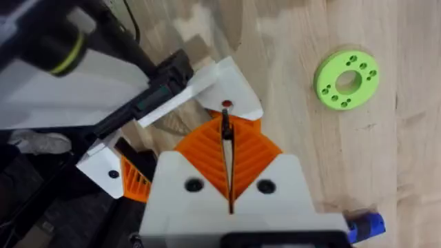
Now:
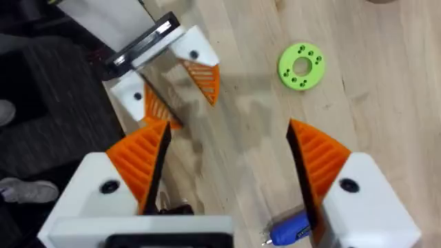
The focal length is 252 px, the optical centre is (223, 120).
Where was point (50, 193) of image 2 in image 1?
[63, 146]
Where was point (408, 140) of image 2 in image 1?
out of view
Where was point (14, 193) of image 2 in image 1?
[29, 146]
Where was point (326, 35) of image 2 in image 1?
[389, 39]
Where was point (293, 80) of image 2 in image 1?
[333, 98]
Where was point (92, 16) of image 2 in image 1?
[41, 114]
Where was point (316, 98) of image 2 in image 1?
[358, 117]
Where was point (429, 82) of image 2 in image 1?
out of view
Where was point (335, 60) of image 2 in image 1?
[393, 72]
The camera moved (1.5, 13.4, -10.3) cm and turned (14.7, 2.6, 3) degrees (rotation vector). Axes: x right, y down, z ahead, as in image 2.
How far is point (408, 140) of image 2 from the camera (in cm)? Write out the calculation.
Same point in image 1: out of view, so can't triangulate
Estimated depth ≈ 54.4 cm
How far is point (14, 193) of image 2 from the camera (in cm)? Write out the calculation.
Same point in image 1: (29, 146)
Lens distortion: small
Without the rotation = (29, 146) rotated by (-14.7, -2.6, -3) degrees = (-1, 229)
Parallax in y = 229 - 193 = 36 px
Pixels from centre = 229 - 120 = 109 px
Depth = (focal length × move down - pixels from centre × move ahead) / parallax = (252 × 13.4 - 109 × (-10.3)) / 36 = (3376.8 - (-1122.7)) / 36 = 4499.5 / 36 = 125.0 cm
